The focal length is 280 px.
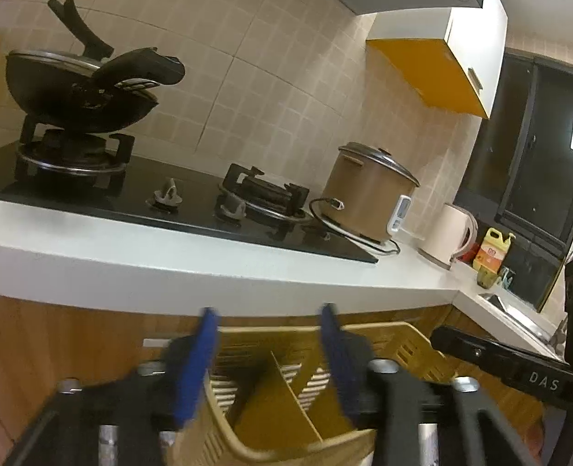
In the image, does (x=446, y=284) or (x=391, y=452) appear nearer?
(x=391, y=452)

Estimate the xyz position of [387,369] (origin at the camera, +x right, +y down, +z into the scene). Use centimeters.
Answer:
(3.0, 4.0, 7.3)

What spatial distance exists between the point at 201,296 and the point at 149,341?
8.0 cm

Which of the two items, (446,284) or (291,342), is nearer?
(291,342)

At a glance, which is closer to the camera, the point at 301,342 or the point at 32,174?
the point at 301,342

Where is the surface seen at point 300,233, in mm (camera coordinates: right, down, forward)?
(25, 0, 512)

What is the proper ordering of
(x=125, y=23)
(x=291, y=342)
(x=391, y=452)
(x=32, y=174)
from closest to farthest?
(x=391, y=452) → (x=291, y=342) → (x=32, y=174) → (x=125, y=23)

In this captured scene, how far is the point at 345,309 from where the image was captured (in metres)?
0.40

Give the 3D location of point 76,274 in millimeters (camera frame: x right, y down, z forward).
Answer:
(-167, 32, 180)

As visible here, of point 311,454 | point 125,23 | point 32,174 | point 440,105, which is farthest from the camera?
point 440,105

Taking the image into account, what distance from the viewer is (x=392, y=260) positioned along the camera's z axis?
0.67 m

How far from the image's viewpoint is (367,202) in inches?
29.84

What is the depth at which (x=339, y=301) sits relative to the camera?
37.7 centimetres

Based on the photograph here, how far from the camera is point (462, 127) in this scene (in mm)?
1118

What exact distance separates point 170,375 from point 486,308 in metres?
0.87

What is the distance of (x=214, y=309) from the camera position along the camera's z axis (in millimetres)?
266

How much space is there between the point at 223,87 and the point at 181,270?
0.68 metres

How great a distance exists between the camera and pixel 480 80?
0.80m

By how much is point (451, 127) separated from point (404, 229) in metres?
0.55

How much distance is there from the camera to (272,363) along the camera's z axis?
154 millimetres

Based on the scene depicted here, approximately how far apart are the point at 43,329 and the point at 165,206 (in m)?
0.21

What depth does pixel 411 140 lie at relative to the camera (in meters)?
1.24

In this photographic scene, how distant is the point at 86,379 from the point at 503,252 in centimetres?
152.9
